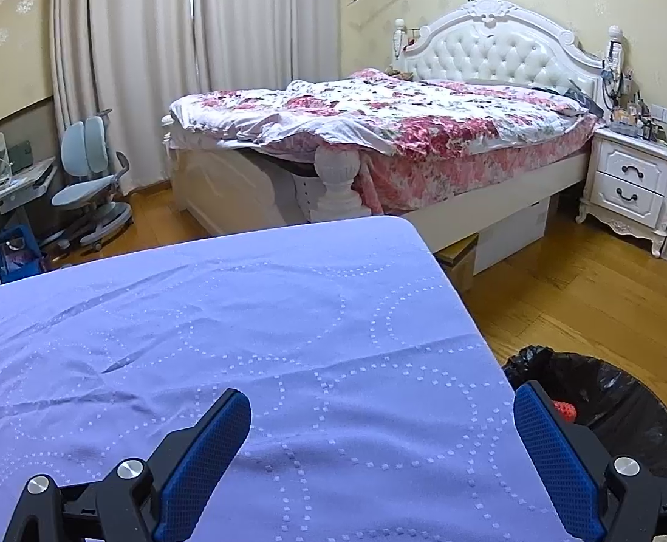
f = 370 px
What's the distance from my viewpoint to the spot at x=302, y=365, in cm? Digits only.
27.8
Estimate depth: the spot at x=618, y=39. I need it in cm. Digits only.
135.9
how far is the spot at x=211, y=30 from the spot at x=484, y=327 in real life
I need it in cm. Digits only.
282.8
